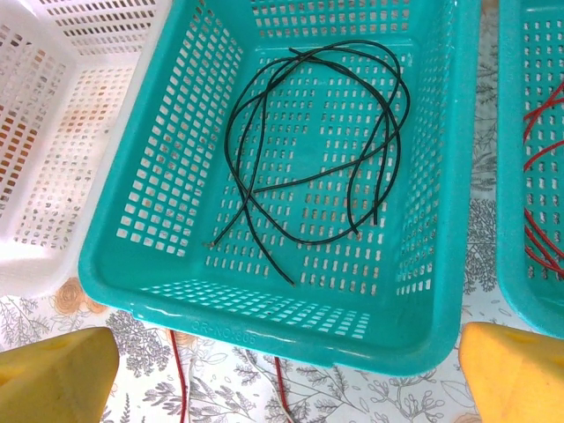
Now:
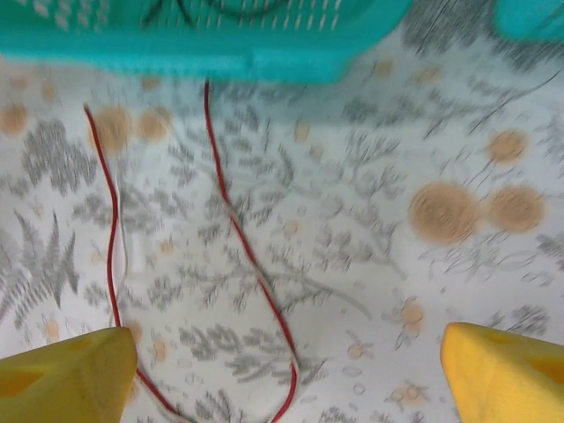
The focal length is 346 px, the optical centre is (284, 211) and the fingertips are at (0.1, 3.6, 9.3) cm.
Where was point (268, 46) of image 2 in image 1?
[346, 363]
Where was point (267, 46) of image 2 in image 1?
[345, 362]
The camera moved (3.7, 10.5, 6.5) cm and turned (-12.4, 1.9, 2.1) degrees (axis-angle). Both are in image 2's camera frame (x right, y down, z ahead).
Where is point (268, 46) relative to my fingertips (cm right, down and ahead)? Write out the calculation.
Match in image 1: (346, 363)
Lens distortion: small
With the camera's turn undone = (346, 363) rotated by (12.4, -1.9, -2.1) degrees = (334, 278)
Shift in y = 278 - 46 = 232 px
Pixels from centre = 278 - 211 = 67 px
Depth = (focal length * move down - pixels from centre * move ahead) / shift = (346 * 10.5 - 67 * 6.5) / 232 = (3633 - 435.5) / 232 = 3197.5 / 232 = 13.8 cm
Right of the camera = (x - centre x) * depth / focal length = (268 - 284) * 13.8 / 346 = -0.6 cm
Down from the camera = (y - centre y) * depth / focal length = (46 - 211) * 13.8 / 346 = -6.6 cm
Offset = (right, down, depth) - fingertips = (-0.6, -6.6, 13.8) - (0.1, 3.6, 9.3) = (-0.7, -10.2, 4.5) cm
If I closed now, would that point be between the fingertips? no
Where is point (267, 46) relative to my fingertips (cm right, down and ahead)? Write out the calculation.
Match in image 1: (345, 362)
Lens distortion: small
With the camera's turn undone = (345, 362) rotated by (12.4, -1.9, -2.1) degrees = (333, 277)
Shift in y = 277 - 46 = 231 px
Pixels from centre = 277 - 211 = 66 px
Depth = (focal length * move down - pixels from centre * move ahead) / shift = (346 * 10.5 - 66 * 6.5) / 231 = (3633 - 429) / 231 = 3204 / 231 = 13.9 cm
Right of the camera = (x - centre x) * depth / focal length = (267 - 284) * 13.9 / 346 = -0.7 cm
Down from the camera = (y - centre y) * depth / focal length = (46 - 211) * 13.9 / 346 = -6.6 cm
Offset = (right, down, depth) - fingertips = (-0.7, -6.6, 13.9) - (0.1, 3.6, 9.3) = (-0.8, -10.2, 4.6) cm
If I closed now, would that point be between the fingertips? no
